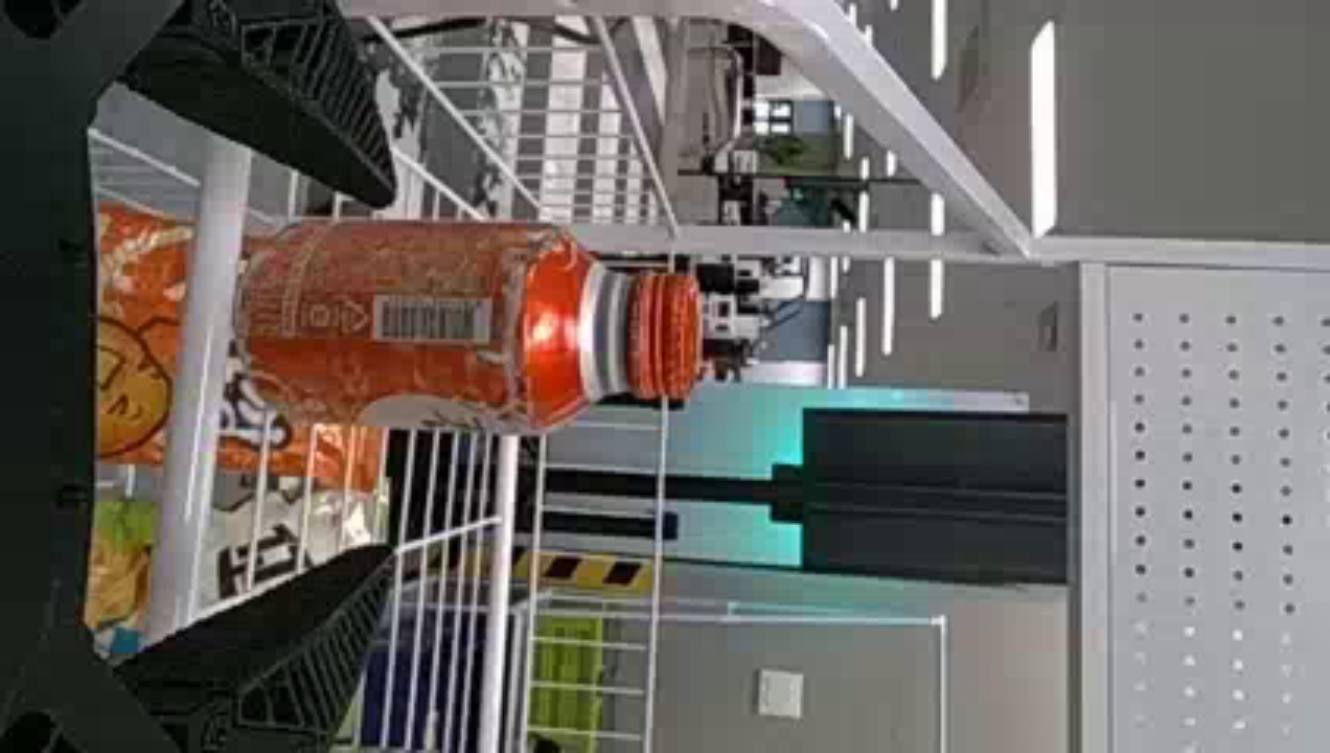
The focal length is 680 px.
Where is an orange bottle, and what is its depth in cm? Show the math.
Location: (421, 324)
Endpoints: (239, 321), (700, 332)
Size in the image = √((700 - 239)² + (332 - 321)²) = 461 px
Real size ≈ 13.2 cm
Depth = focal length · real size / size in the image = 680 · 13.2 / 461 = 19.5 cm
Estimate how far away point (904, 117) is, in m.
0.246
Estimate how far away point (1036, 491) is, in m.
1.251
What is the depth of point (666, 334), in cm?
19.0
